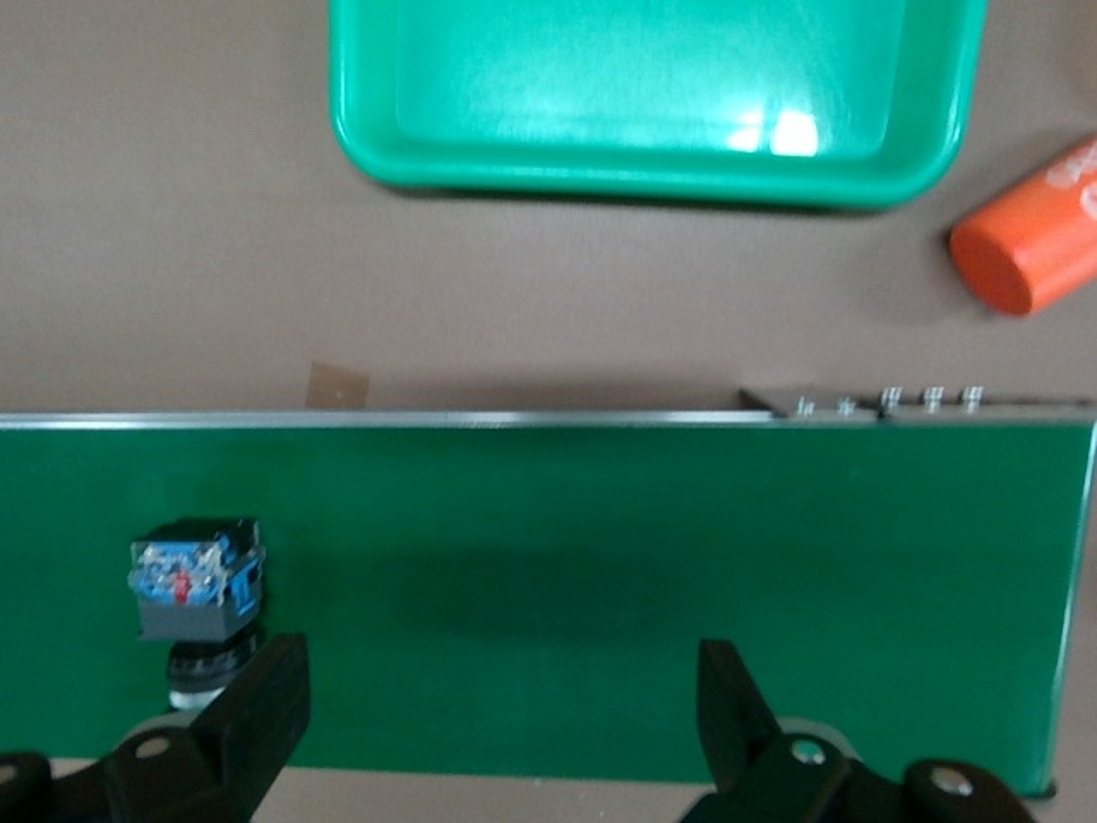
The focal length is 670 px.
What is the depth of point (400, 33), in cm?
28.2
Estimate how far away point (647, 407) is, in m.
0.307
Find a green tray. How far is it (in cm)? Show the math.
Pixel: (652, 103)
Opposite edges: (329, 104), (969, 104)
Size in pixels = 969 − 329 = 640 px
Physical size ≈ 25.3 cm
Depth = focal length × physical size / size in pixels = 670 × 25.3 / 640 = 26.5 cm
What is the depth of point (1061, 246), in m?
0.247
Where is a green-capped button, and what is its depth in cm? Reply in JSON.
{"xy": [197, 592], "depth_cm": 23.5}
